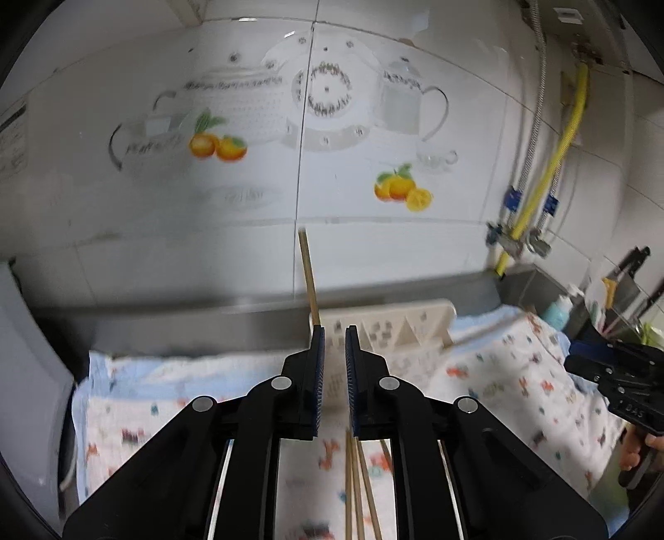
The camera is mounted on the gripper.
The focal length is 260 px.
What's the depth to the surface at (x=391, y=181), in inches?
12.7 in
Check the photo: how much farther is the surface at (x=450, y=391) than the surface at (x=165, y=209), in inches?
4.5 in
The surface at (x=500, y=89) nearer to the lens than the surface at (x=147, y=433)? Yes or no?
no
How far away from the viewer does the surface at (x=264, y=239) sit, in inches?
12.3 in
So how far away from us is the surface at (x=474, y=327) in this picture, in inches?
19.6 in
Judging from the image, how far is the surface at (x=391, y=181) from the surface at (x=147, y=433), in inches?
19.4 in
